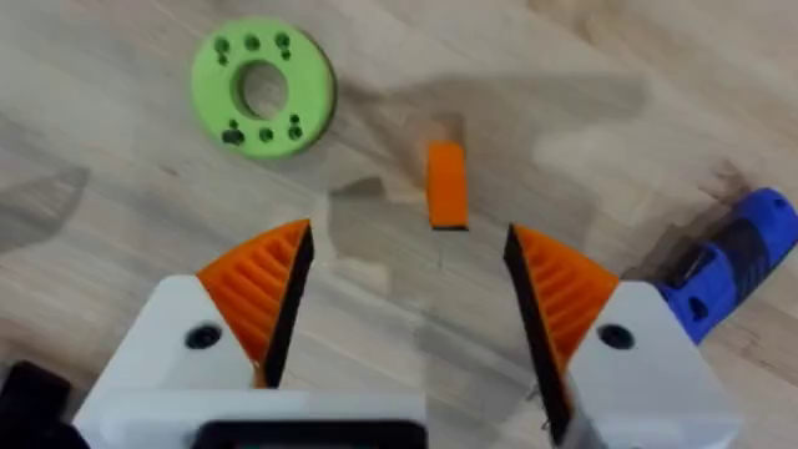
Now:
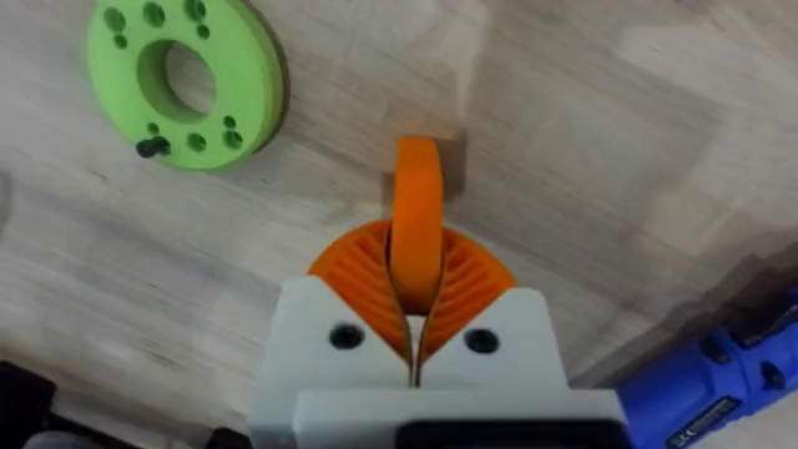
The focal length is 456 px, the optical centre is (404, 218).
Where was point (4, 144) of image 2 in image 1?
[92, 145]
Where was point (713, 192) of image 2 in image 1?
[639, 177]
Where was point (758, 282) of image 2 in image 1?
[680, 248]
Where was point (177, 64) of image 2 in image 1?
[255, 84]
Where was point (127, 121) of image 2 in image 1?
[213, 118]
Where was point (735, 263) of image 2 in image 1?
[661, 233]
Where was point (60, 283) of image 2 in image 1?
[109, 274]
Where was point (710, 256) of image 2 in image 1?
[643, 227]
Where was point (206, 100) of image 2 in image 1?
[272, 109]
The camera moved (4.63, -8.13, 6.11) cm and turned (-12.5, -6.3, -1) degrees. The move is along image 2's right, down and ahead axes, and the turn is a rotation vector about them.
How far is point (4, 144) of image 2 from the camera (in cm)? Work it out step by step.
Match in image 1: (92, 145)
Lens distortion: small
With the camera's turn undone = (92, 145) rotated by (12.5, 6.3, 1) degrees = (147, 41)
Shift in x = 147 − 4 = 143 px
Pixels from centre = 147 − 404 = -257 px
Depth = (focal length × move right − pixels from centre × move ahead) ÷ shift = (456 × 4.63 − (-257) × 6.11) ÷ 143 = (2111.28 − (-1570.27)) ÷ 143 = 3681.55 ÷ 143 = 25.7 cm
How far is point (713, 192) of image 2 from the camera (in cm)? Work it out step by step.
Match in image 1: (639, 177)
Lens distortion: small
With the camera's turn undone = (639, 177) rotated by (12.5, 6.3, 1) degrees = (721, 72)
Shift in y = 72 − 192 = -120 px
Pixels from centre = 72 − 218 = -146 px
Depth = (focal length × move down − pixels from centre × move ahead) ÷ shift = (456 × (-8.13) − (-146) × 6.11) ÷ (-120) = (-3707.28 − (-892.06)) ÷ (-120) = -2815.22 ÷ (-120) = 23.5 cm
